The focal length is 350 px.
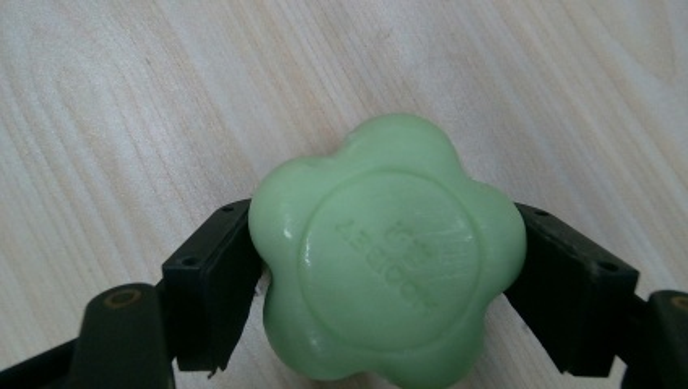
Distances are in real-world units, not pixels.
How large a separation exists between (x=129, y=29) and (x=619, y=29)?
156 mm

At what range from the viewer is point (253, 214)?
7.0cm

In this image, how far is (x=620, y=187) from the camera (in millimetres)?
114

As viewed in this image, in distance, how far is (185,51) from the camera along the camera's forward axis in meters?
0.109

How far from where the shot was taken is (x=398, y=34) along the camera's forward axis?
0.365 feet

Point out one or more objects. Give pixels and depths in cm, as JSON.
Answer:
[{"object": "green flower-shaped soap", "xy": [387, 258], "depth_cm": 6.5}]

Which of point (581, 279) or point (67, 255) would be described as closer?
point (581, 279)

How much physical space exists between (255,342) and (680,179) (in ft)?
0.484

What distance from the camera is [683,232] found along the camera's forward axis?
0.115 meters

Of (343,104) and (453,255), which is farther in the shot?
(343,104)

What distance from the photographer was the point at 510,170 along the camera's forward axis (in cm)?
11.3

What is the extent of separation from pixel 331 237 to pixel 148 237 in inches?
2.85

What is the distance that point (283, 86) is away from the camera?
110mm

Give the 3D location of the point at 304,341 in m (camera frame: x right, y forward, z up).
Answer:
(-0.007, 0.067, -0.028)

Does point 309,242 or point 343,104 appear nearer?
point 309,242

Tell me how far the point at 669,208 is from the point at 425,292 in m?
0.105

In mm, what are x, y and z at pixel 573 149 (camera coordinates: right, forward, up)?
(75, 114, 14)

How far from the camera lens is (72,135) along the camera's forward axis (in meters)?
0.107
